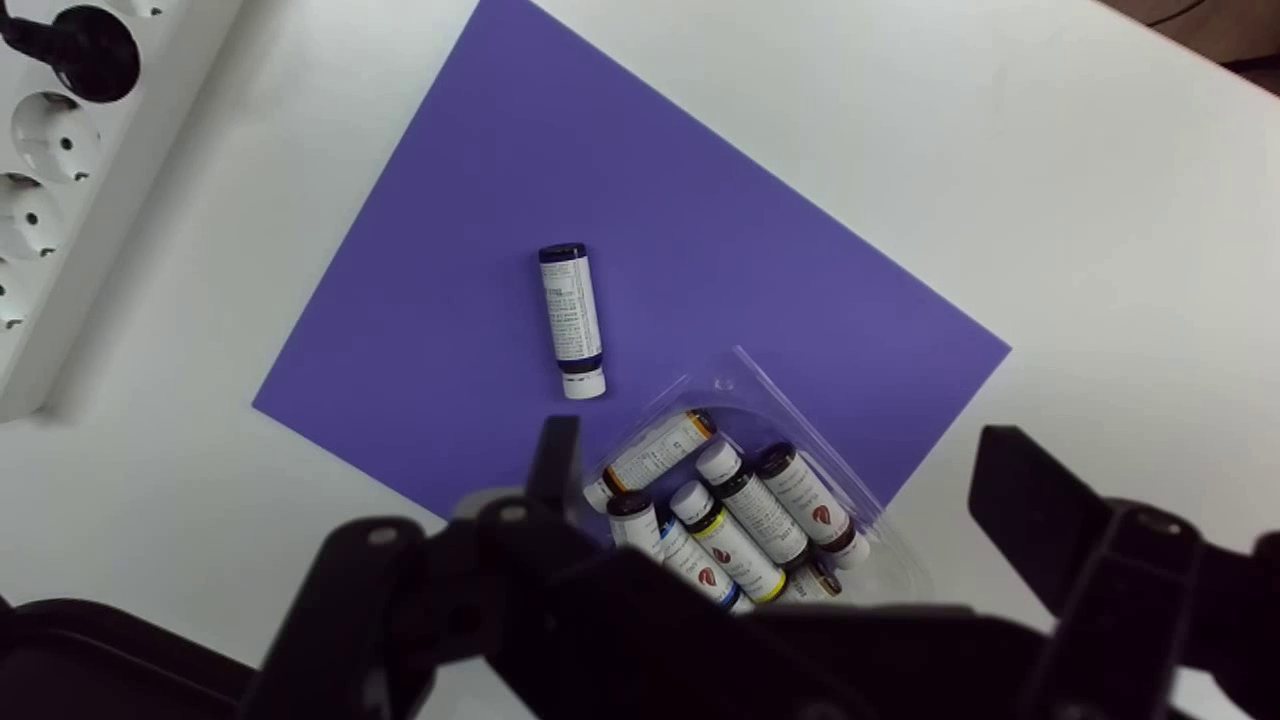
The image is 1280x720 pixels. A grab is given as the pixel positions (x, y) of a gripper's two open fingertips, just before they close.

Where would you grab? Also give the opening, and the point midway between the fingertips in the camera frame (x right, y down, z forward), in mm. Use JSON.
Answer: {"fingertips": [[533, 323], [618, 311]], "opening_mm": 45, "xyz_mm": [-36, -24, 385]}

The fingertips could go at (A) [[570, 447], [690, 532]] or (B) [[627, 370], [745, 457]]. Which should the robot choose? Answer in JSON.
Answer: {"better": "A", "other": "blocked"}

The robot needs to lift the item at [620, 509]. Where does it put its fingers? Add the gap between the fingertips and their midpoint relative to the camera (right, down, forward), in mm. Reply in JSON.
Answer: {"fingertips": [[600, 521], [718, 411]], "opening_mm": 89, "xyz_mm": [7, 56, 393]}

